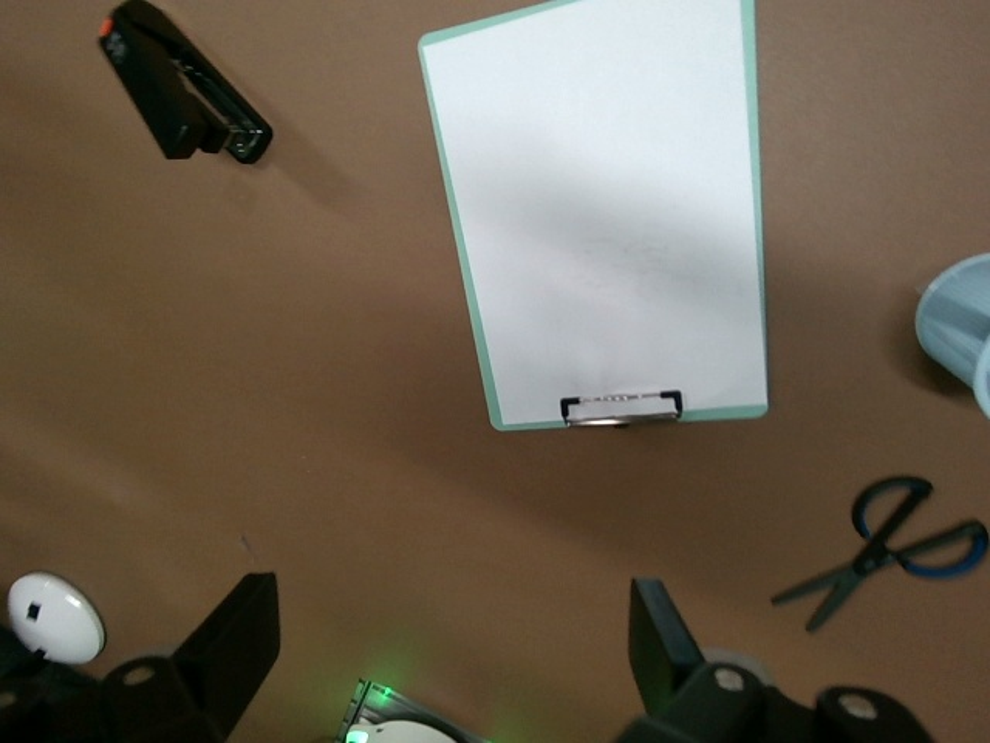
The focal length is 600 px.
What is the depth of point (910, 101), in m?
0.367
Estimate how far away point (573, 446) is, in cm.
50.8
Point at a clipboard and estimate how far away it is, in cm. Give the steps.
Location: (596, 124)
Edges: (452, 219), (759, 204)
Size in the image = sqrt((759 - 452)^2 + (219 - 204)^2) = 307 px
Real size ≈ 22.2 cm
Depth = focal length * real size / size in the image = 600 * 22.2 / 307 = 43.4 cm
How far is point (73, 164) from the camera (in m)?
0.537
